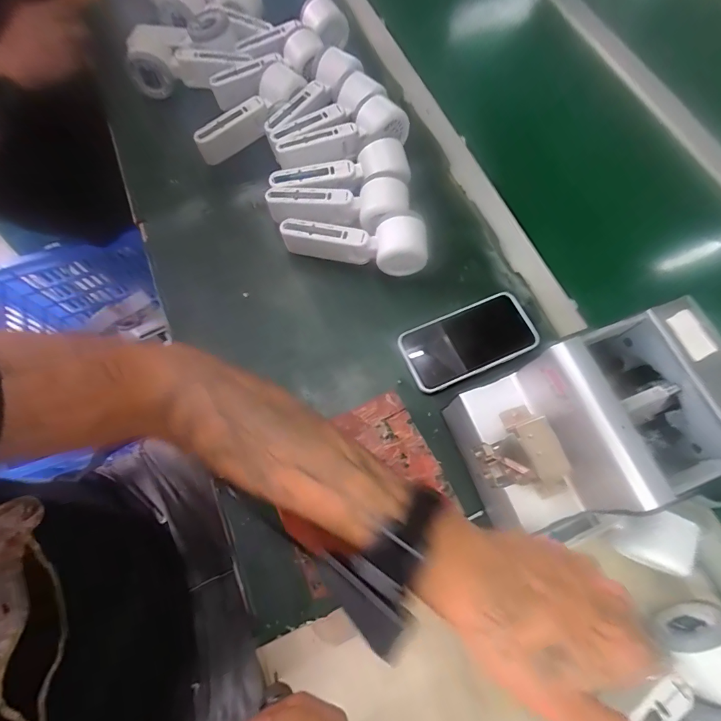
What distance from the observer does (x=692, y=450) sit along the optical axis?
0.295 metres

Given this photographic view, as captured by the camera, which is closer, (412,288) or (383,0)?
(412,288)

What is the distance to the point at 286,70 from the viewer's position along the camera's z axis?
1.681 feet

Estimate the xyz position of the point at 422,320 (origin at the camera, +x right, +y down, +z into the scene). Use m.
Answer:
(0.070, -0.046, 0.439)

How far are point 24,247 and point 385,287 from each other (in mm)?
807

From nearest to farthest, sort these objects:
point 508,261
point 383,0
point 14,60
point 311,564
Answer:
1. point 311,564
2. point 508,261
3. point 14,60
4. point 383,0

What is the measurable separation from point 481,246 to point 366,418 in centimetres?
26.3

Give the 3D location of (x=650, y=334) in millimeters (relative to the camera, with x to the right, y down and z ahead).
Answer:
(226, -20, 300)

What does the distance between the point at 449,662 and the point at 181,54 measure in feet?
2.506

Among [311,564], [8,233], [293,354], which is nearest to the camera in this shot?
[311,564]

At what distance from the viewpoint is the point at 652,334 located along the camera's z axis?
298mm

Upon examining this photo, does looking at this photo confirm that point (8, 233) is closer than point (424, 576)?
No

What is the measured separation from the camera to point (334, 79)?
504mm

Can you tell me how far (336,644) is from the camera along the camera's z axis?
33.8 cm

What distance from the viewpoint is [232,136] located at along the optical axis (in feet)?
1.666

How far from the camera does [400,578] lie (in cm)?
23.1

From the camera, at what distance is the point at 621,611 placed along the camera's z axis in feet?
0.711

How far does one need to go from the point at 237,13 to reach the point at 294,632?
0.743m

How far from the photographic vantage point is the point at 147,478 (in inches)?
18.98

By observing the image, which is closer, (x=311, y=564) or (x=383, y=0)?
(x=311, y=564)

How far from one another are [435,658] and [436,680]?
16 millimetres

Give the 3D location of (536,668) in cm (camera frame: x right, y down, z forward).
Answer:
(9.5, 16.6, 20.7)

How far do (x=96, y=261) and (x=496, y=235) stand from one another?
0.855 meters
